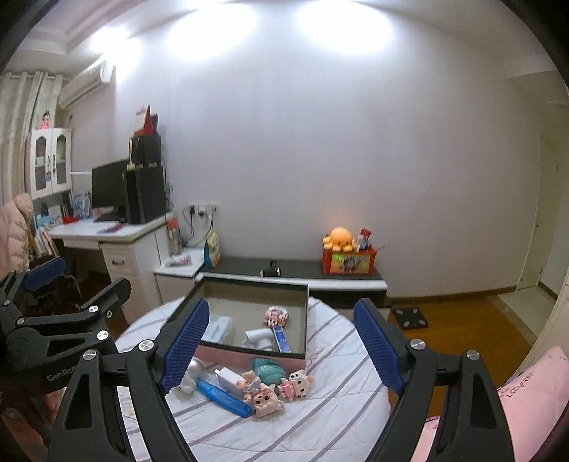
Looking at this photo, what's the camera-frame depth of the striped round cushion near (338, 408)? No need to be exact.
27 cm
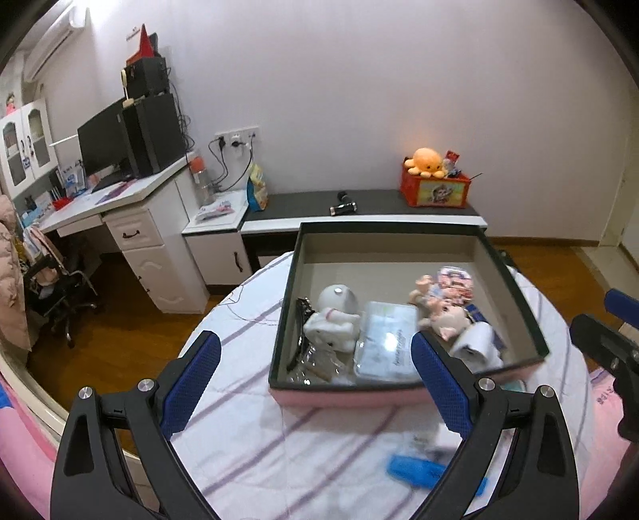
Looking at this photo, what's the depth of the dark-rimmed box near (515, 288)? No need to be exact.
22 cm
